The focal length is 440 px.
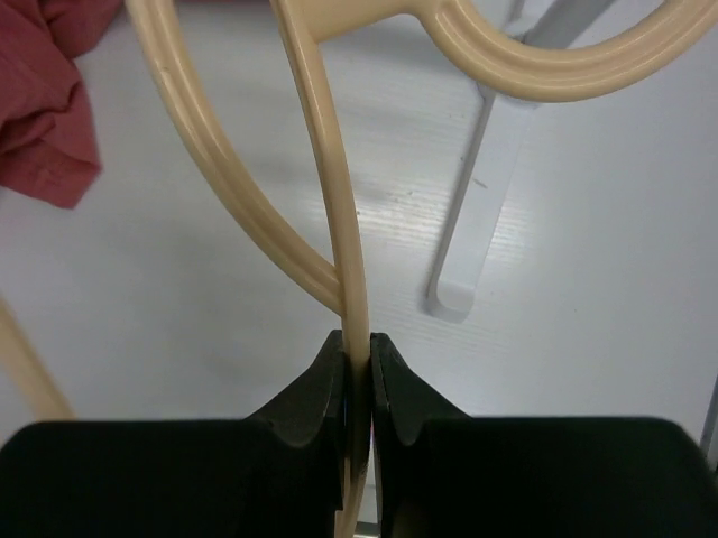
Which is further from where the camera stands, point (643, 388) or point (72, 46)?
point (643, 388)

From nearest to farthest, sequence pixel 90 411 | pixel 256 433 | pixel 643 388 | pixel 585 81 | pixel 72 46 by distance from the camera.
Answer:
pixel 256 433 < pixel 585 81 < pixel 72 46 < pixel 90 411 < pixel 643 388

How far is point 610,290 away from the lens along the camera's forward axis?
0.35 m

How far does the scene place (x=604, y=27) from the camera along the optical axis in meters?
0.33

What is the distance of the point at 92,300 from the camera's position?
321 mm

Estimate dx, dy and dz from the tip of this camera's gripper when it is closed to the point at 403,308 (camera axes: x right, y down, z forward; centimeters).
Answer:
(3.0, 0.5, 18.8)

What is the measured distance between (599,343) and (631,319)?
3.1 cm

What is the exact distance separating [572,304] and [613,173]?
0.10 meters

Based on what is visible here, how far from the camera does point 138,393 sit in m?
0.33

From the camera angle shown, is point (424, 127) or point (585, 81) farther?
point (424, 127)

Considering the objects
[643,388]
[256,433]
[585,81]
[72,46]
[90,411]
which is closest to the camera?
[256,433]

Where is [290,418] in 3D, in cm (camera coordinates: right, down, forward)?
(-1.3, 2.5, 7.7)

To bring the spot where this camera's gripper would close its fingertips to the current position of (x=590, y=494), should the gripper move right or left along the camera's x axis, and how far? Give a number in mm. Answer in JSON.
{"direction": "right", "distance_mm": 18}

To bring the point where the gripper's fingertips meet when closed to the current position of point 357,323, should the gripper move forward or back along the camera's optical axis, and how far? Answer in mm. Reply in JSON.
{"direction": "back", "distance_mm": 34}

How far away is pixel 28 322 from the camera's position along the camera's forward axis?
1.048 ft

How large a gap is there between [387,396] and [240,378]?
0.886 feet

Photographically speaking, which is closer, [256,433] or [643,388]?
[256,433]

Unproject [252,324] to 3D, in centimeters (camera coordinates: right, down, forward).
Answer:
(-8.6, 3.7, 33.0)

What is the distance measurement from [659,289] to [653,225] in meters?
0.05

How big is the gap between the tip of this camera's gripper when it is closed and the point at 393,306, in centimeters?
18.9

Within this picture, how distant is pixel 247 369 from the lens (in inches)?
13.15

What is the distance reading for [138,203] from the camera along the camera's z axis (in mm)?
315

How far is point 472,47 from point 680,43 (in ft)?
0.15

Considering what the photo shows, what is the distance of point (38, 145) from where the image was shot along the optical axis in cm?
29.7

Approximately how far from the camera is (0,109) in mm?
266

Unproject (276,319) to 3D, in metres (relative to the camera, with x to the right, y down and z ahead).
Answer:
(-0.068, 0.034, 0.331)

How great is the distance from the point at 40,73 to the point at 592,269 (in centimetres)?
40.8
